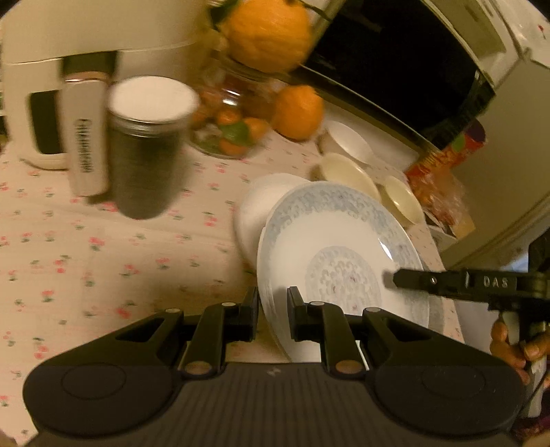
Order the surface at (394, 156) and the surface at (147, 211) by distance to the camera: which is closest?
Answer: The surface at (147, 211) is closer.
Which is closer: the surface at (263, 145), the surface at (292, 32)?
Answer: The surface at (292, 32), I think.
From the surface at (474, 163), how far is the surface at (394, 156)?
Answer: Looks like 0.447 meters.
How far is the surface at (474, 163) from where the picture was taken?
Answer: Close to 0.707 meters.
State how much farther from the camera the surface at (100, 304) is than the surface at (66, 136).
Answer: Depth difference is 0.043 meters.
I'm wondering how far the surface at (66, 136) is from the surface at (263, 145).
Answer: The distance is about 0.290 meters.
Say how far the surface at (100, 304) is from the surface at (147, 211).
Answer: Approximately 0.100 meters.
